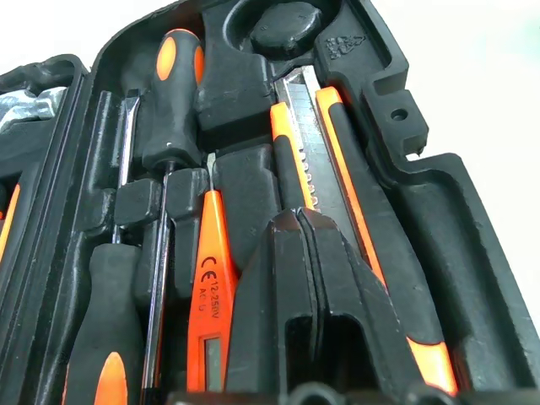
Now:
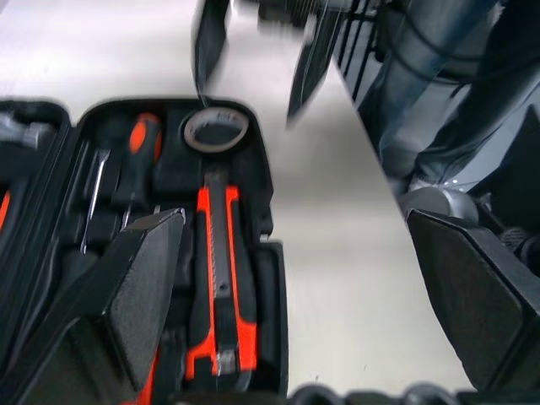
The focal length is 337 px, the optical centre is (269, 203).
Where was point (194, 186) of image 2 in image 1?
[263, 106]
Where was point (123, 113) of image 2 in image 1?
[152, 42]
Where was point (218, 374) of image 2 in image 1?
out of view
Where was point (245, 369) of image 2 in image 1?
out of view
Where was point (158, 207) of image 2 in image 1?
[212, 155]
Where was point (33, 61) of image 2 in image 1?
[57, 30]
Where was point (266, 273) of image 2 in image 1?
[436, 225]
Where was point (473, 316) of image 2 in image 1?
on the gripper
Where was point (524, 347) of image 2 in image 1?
on the gripper
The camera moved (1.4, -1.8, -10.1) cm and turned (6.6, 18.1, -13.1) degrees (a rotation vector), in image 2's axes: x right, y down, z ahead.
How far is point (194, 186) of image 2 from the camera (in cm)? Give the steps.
Match in image 1: (263, 106)
Lens distortion: small
Without the rotation = (263, 106) rotated by (-6.6, -18.1, 13.1) degrees = (174, 132)
Shift in y = 132 - 186 = -54 px
Pixels from centre = 132 - 203 = -71 px
Depth = (focal length × move down - pixels from centre × move ahead) / shift = (337 × (-1.8) - (-71) × (-10.1)) / (-54) = (-606.6 - 717.1) / (-54) = -1323.7 / (-54) = 24.5 cm
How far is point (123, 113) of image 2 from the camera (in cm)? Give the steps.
Match in image 1: (152, 42)
Lens distortion: small
Without the rotation = (152, 42) rotated by (-6.6, -18.1, 13.1) degrees = (68, 30)
Shift in y = 30 - 113 = -83 px
Pixels from centre = 30 - 203 = -173 px
Depth = (focal length × move down - pixels from centre × move ahead) / shift = (337 × (-1.8) - (-173) × (-10.1)) / (-83) = (-606.6 - 1747.3) / (-83) = -2353.9 / (-83) = 28.4 cm
